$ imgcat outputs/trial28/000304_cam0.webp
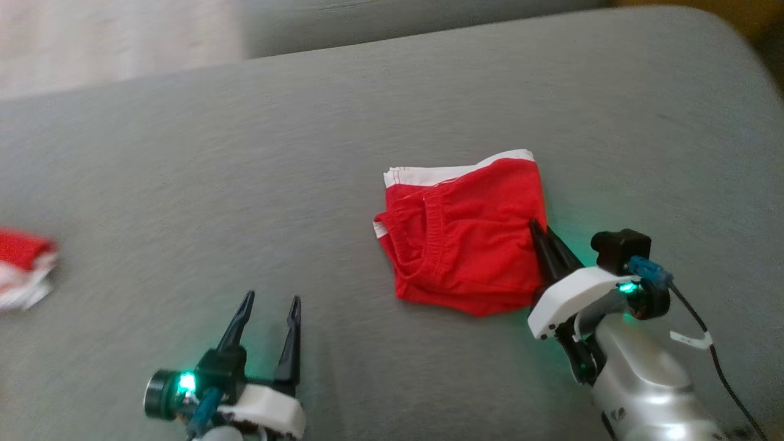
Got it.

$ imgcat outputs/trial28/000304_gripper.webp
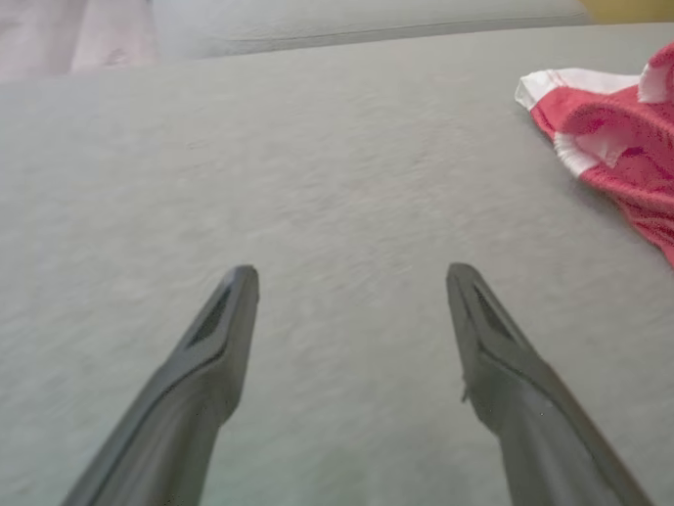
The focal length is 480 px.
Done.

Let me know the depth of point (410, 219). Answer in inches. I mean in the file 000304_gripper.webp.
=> 7.1 inches.
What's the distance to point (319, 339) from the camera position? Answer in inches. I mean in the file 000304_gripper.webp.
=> 5.6 inches.
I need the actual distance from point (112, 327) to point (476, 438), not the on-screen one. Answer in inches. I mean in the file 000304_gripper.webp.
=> 4.2 inches.
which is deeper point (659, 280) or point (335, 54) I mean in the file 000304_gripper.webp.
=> Point (335, 54).
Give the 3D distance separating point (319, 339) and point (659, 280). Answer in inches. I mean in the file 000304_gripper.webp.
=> 4.7 inches.
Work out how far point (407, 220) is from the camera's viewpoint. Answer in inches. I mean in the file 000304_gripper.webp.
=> 7.0 inches.
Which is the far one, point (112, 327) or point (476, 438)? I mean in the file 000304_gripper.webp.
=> Point (112, 327).
